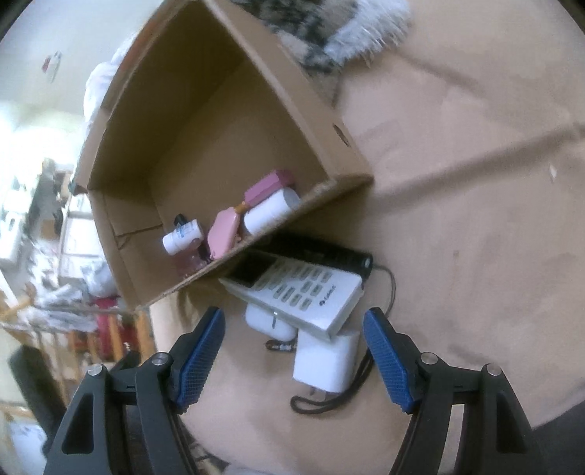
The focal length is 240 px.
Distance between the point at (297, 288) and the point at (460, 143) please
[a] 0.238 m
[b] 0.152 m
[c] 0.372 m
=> b
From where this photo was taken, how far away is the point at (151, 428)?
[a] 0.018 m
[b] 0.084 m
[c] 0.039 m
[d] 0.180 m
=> c
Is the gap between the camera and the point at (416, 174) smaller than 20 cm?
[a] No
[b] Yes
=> b
